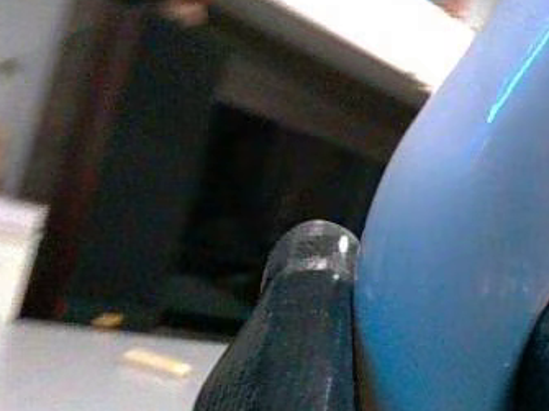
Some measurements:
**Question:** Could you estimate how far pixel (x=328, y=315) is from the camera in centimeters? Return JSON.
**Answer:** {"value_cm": 7.1}

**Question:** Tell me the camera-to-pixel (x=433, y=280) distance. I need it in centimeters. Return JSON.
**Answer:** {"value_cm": 6.5}

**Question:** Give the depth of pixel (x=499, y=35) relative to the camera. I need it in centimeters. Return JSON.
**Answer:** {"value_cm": 6.5}

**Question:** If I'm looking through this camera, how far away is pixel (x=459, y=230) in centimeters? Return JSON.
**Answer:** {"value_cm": 6.3}

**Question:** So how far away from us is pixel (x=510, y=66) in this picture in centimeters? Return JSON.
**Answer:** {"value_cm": 6.3}

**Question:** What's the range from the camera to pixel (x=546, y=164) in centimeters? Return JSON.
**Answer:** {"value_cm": 6.1}

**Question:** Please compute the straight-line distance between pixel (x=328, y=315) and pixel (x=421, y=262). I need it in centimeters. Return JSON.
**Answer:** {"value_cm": 1.2}

